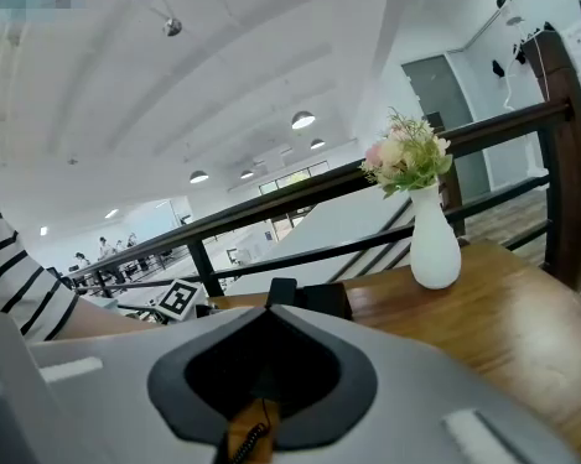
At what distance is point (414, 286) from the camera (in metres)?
0.382

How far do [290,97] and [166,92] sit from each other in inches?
110.02

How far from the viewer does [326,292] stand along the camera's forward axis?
1.073 feet

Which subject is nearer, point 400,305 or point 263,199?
point 400,305

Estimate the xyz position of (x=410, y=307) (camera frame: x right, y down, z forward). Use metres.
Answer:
(0.237, 0.150, 0.333)

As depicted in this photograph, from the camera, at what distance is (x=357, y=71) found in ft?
7.962

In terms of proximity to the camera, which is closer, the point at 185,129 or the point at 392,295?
the point at 392,295

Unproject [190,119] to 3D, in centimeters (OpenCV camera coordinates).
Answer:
(-225.8, -257.3, 348.6)

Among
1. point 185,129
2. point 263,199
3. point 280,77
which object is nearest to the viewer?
point 263,199

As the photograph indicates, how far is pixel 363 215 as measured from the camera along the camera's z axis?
1.948m

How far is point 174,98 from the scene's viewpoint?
271.2 centimetres

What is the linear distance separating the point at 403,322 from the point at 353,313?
0.331ft

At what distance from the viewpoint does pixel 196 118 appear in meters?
3.536

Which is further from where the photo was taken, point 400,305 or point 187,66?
point 187,66

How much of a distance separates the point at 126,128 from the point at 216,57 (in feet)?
7.959

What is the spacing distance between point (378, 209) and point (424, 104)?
2.076 m

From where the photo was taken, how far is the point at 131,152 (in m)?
3.492

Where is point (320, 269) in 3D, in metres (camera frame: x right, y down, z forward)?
(0.338, 0.421, 2.125)

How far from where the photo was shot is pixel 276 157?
16.672ft

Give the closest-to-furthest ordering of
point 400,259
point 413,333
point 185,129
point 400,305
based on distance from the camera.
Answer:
point 413,333 → point 400,305 → point 400,259 → point 185,129

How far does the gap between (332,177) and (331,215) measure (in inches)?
63.60

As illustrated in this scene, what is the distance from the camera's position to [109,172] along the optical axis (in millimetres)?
3269

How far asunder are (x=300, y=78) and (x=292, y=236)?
12.071ft
